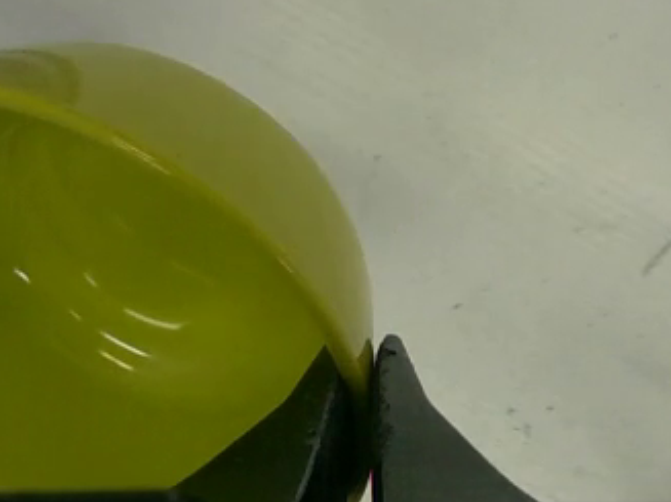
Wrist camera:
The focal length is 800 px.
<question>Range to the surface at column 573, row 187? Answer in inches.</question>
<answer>roughly 12.8in</answer>
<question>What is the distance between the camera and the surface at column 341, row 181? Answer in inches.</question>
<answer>roughly 13.0in</answer>
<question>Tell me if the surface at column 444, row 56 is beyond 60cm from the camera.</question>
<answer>nope</answer>
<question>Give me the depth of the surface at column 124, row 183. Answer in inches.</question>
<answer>roughly 7.0in</answer>
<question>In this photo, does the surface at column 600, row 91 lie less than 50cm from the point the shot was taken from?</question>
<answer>yep</answer>
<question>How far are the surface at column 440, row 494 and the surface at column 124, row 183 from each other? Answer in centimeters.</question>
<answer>roughly 11.7cm</answer>
